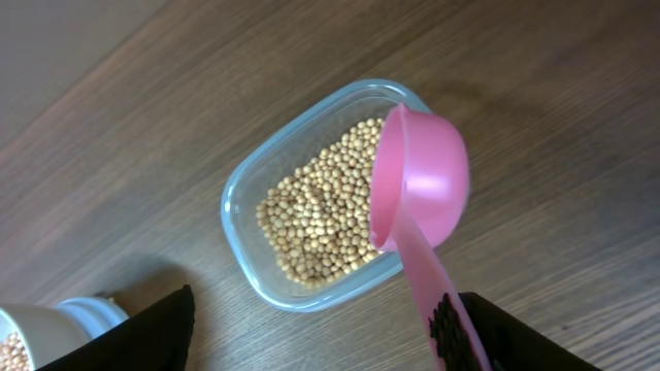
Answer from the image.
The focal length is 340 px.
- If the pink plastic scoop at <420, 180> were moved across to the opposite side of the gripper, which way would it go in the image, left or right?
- Left
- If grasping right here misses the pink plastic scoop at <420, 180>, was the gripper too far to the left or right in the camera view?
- Left
